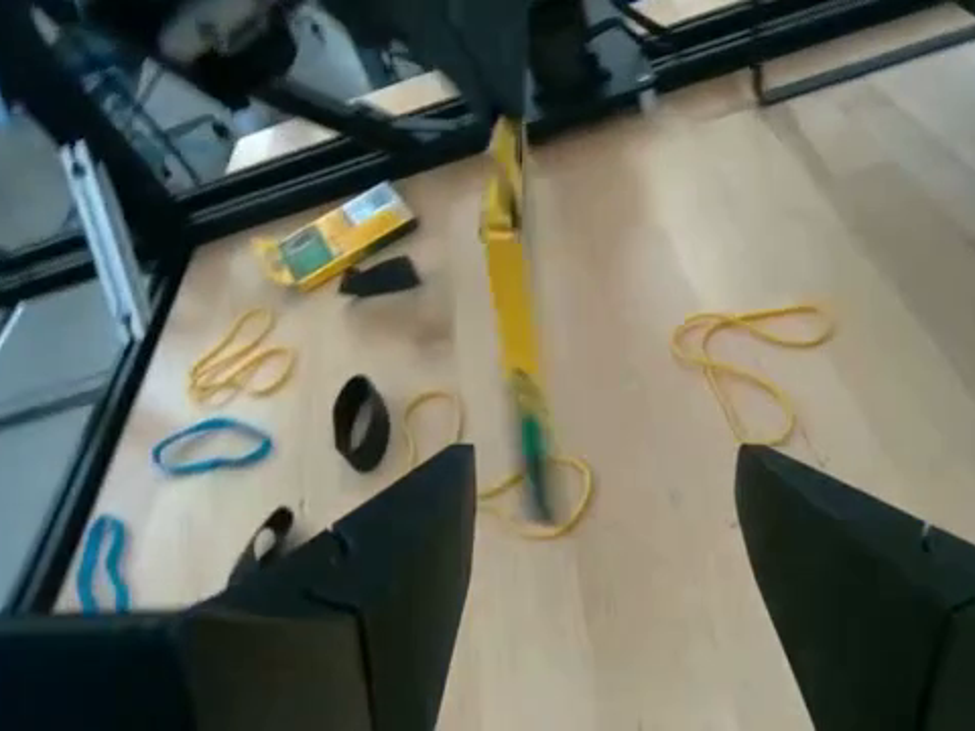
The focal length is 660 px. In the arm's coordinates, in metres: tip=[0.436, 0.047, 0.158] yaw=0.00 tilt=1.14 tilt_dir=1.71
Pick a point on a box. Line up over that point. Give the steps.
Box: at (510, 305)
Where the gripper would land: below the image
Error right in the image: about -0.023 m
Error up in the image: about 0.056 m
Image right, in the arm's axes = (cos(yaw), sin(yaw)) = (cos(0.00), sin(0.00)) = (1.000, 0.000)
Image up, in the arm's axes = (-sin(yaw), cos(yaw)) = (0.000, 1.000)
Move = error right * image right + error up * image up = -0.023 * (1.000, 0.000) + 0.056 * (0.000, 1.000) = (-0.023, 0.056) m
New position = tip + move = (0.436, 0.047) + (-0.023, 0.056) = (0.413, 0.103) m
Length of the move = sqrt((-0.023)^2 + 0.056^2) = 0.061 m
Lined up before the move (within 0.02 m)? 0.061 >= 0.02, so no
